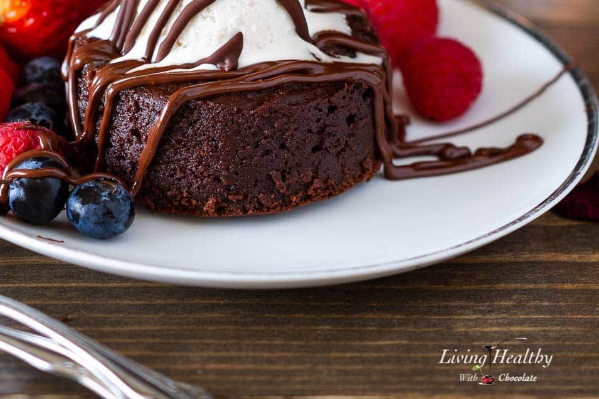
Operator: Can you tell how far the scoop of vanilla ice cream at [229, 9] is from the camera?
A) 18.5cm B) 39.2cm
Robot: B
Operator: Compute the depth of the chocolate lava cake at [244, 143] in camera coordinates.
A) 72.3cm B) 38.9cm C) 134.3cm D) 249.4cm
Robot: B
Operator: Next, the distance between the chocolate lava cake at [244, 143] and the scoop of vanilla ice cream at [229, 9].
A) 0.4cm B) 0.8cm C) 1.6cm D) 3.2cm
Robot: D
